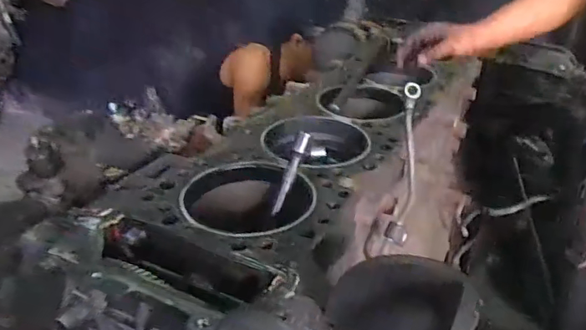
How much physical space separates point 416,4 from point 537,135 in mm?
547

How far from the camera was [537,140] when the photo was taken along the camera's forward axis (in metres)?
1.181

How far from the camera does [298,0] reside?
1.950 m

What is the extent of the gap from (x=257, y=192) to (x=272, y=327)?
40.2 centimetres

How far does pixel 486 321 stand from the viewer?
4.685 feet

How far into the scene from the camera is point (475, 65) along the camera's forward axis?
1048 mm

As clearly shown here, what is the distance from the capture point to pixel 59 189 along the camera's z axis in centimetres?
64.1

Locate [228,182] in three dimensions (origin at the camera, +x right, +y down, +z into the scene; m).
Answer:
(-0.077, 0.022, 0.625)

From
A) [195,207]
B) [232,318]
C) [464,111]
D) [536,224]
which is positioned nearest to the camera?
[232,318]

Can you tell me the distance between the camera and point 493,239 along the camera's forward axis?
1572 millimetres

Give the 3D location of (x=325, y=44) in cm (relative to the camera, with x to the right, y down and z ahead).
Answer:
(8.9, -32.0, 136.1)

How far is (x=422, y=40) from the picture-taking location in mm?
838

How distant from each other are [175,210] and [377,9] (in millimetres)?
1079

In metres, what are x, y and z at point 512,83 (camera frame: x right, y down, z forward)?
(0.535, -0.201, 1.199)

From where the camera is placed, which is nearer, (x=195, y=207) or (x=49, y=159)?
(x=195, y=207)

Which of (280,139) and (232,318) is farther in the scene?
(280,139)

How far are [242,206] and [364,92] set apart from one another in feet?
1.150

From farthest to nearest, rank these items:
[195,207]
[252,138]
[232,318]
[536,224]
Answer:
[536,224], [252,138], [195,207], [232,318]

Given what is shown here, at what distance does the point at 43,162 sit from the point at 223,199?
0.242 metres

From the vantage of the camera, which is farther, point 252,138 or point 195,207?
point 252,138

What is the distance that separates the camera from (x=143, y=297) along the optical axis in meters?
0.449

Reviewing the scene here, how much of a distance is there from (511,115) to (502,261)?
569 mm

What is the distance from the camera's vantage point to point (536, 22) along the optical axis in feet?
2.627
